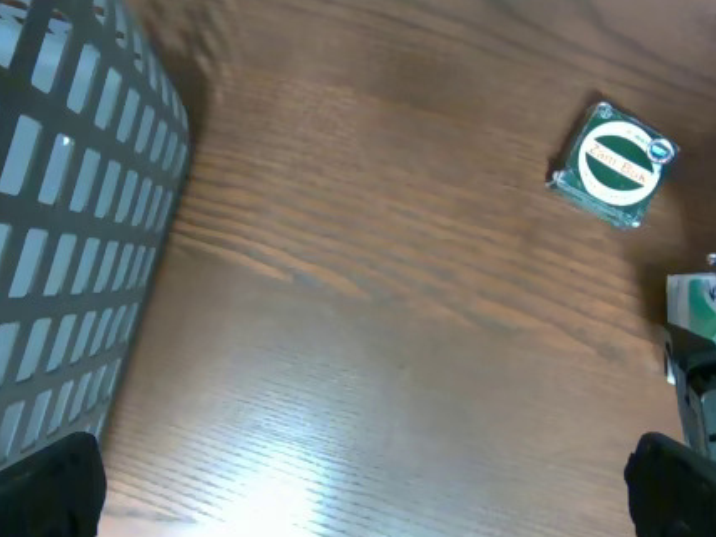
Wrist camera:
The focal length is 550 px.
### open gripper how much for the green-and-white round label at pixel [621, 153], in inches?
roughly 2.2 inches

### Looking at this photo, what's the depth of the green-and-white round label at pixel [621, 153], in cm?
roughly 35.9 centimeters

